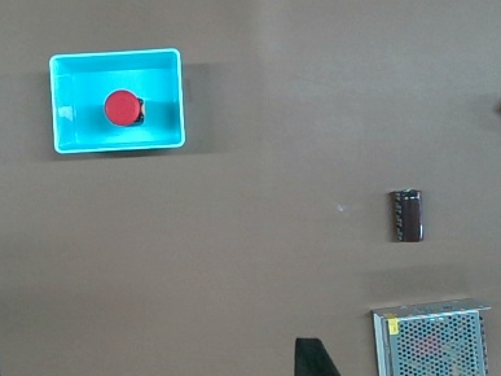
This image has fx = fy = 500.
How far ahead, along the approach direction, is the red button from the gripper fingers? Answer: roughly 38.7 cm
Sideways move to line up with the red button, please. Answer: left 5.3 cm
Report the red button's offset above or below the gripper's aim line in the gripper's own frame. Answer: up 8.7 cm
